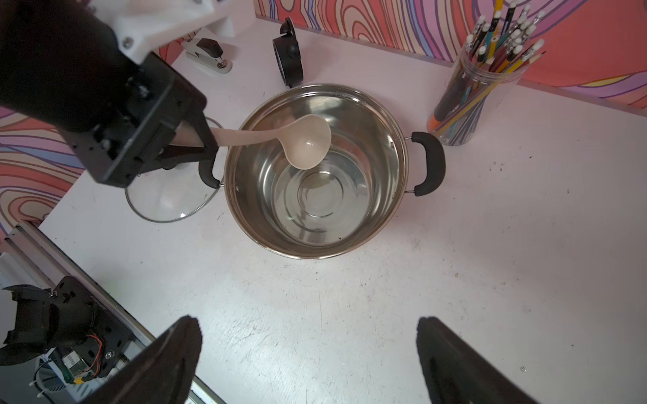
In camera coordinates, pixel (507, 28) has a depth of 28 cm.
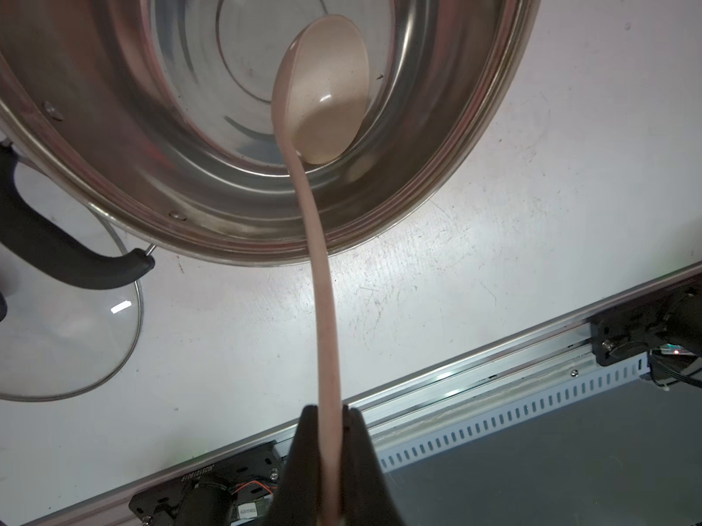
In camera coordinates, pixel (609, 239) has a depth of 34 cm.
